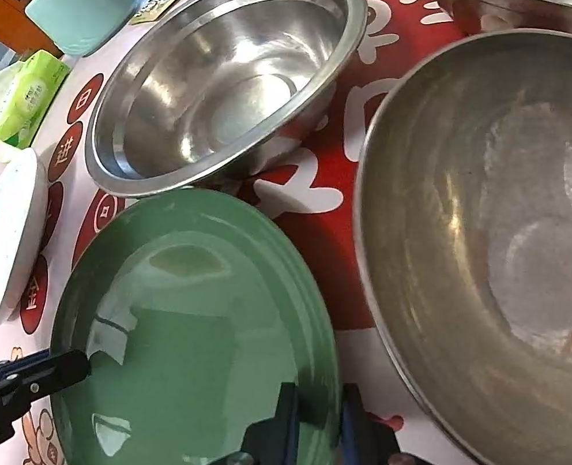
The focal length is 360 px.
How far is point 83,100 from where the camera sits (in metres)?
0.306

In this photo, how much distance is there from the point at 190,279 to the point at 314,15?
0.463 feet

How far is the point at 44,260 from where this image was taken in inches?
9.35

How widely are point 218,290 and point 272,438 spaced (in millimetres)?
77

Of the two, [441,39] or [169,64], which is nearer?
[441,39]

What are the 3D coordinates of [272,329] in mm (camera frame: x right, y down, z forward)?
(-6, 37, 134)

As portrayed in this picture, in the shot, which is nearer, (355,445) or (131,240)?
(355,445)

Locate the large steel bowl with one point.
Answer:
(558, 262)

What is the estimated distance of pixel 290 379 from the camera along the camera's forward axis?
0.124 metres

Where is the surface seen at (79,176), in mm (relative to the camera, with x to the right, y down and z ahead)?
(-167, -53, 250)

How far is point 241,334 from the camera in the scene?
0.139 meters

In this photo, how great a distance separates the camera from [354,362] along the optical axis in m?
0.122

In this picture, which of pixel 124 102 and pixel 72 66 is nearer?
pixel 124 102

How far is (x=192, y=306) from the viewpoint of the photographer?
153mm

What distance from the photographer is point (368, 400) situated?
11.5 centimetres

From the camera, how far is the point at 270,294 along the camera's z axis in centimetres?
13.8

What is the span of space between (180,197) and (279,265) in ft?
0.189

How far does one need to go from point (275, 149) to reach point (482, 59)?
0.273 feet
